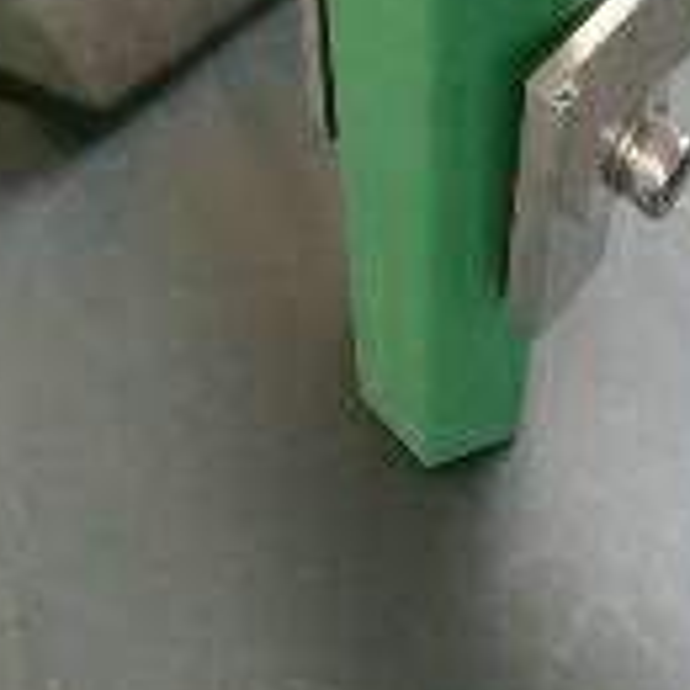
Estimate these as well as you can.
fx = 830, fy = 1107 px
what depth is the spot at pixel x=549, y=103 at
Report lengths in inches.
About 4.6 inches

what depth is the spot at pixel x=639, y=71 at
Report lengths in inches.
About 4.4 inches

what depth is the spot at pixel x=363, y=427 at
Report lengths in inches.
About 7.2 inches

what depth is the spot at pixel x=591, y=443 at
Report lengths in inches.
About 7.1 inches

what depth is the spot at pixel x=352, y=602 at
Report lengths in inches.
About 6.6 inches

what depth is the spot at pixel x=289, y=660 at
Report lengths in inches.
About 6.5 inches

